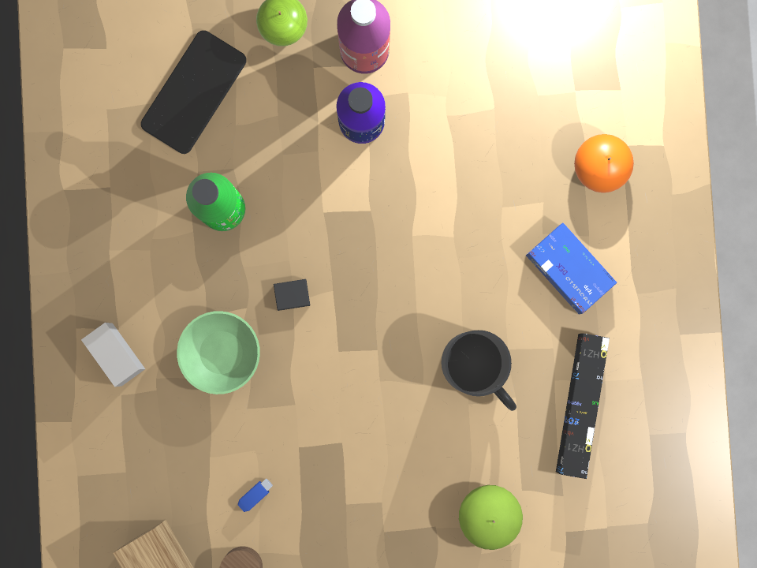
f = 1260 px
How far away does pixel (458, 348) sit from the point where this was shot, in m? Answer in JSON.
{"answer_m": 1.67}
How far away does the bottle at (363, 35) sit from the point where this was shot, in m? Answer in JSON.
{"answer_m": 1.54}
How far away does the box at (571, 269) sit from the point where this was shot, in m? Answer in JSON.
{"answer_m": 1.64}
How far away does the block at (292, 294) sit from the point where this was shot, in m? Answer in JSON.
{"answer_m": 1.66}
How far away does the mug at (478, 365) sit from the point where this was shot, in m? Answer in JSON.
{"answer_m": 1.67}
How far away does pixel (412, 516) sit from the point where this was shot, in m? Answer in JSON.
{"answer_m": 1.66}
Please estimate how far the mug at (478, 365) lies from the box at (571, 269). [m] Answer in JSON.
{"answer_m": 0.18}
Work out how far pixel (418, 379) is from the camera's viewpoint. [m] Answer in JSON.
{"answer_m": 1.67}
